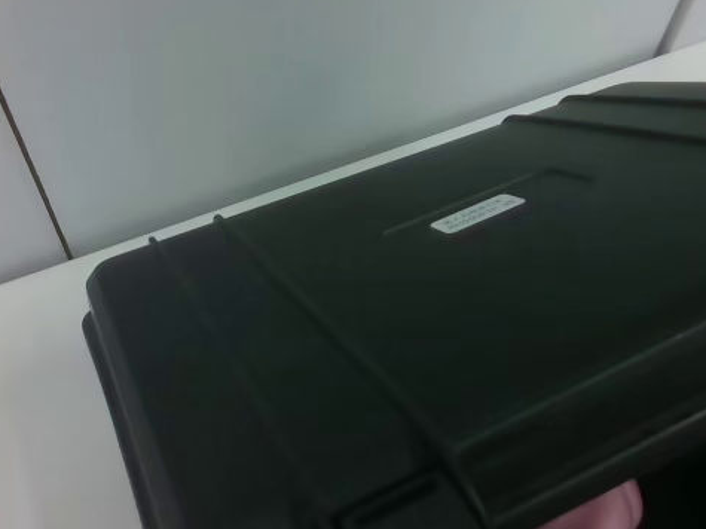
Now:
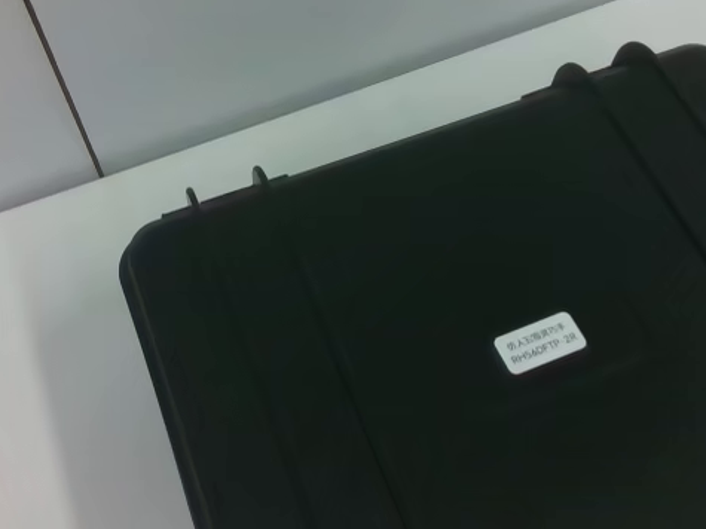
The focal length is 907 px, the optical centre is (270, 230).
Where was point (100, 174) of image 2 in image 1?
[69, 256]
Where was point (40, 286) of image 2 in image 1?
[5, 370]
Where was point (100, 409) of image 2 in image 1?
[64, 497]
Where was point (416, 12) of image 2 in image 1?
[377, 99]
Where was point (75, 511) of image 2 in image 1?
out of view
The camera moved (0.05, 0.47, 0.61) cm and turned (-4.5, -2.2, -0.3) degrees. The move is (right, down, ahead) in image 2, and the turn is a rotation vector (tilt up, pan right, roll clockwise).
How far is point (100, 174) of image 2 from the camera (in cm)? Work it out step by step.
Match in image 1: (69, 256)
Lens distortion: small
Without the rotation = (69, 256) rotated by (4.5, 2.2, 0.3) degrees = (105, 184)
Shift in y = 184 - 174 = 10 px
Pixels from centre = 184 - 230 = -46 px
Depth = (focal length · move down - pixels from centre · move ahead) / shift = (907 · 0.47 - (-46) · 0.61) / 10 = (426.29 - (-28.06)) / 10 = 454.35 / 10 = 45.4 cm
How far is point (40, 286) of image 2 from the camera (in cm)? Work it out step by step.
Match in image 1: (5, 370)
Lens distortion: small
Without the rotation = (5, 370) rotated by (4.5, 2.2, 0.3) degrees = (44, 295)
Shift in y = 295 - 286 = 9 px, too small to triangulate
Estimated depth ≈ 40.2 cm
